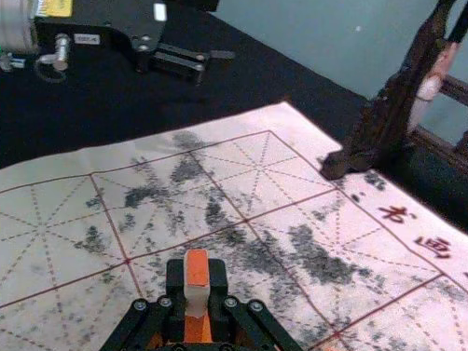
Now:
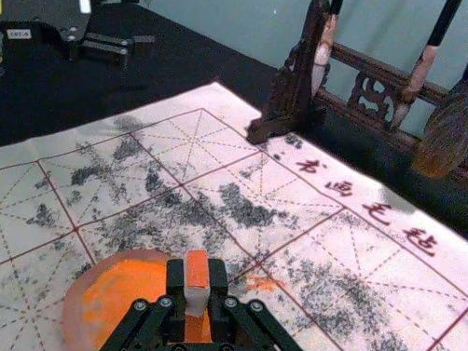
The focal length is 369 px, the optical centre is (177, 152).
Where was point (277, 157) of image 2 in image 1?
[355, 199]
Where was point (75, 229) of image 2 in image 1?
[126, 261]
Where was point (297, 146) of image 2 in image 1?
[380, 187]
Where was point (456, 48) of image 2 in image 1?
out of view
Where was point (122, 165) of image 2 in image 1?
[180, 189]
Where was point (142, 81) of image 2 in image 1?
[204, 94]
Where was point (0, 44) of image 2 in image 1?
[66, 49]
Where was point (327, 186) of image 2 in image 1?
[418, 242]
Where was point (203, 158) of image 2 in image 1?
[271, 191]
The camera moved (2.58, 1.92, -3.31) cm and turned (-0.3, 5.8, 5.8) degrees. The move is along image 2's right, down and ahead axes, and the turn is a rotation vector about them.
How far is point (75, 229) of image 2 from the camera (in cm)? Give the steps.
Match in image 1: (126, 261)
Lens distortion: small
Without the rotation = (126, 261) rotated by (0.3, -5.8, -5.8) degrees = (99, 267)
Parallax in y = 267 - 229 = 38 px
Pixels from centre = 267 - 152 = 115 px
Depth = (focal length * move down - pixels from centre * move ahead) / parallax = (369 * 1.92 - 115 * (-3.31)) / 38 = (708.48 - (-380.65)) / 38 = 1089.13 / 38 = 28.7 cm
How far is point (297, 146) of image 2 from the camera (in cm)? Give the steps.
Match in image 1: (380, 187)
Lens distortion: small
Without the rotation = (380, 187) rotated by (0.3, -5.8, -5.8) degrees = (336, 166)
Parallax in x = 336 - 297 = 39 px
Pixels from centre = 336 - 177 = 159 px
Depth = (focal length * move right - pixels from centre * move ahead) / parallax = (369 * 2.58 - 159 * (-3.31)) / 39 = (952.02 - (-526.29)) / 39 = 1478.31 / 39 = 37.9 cm
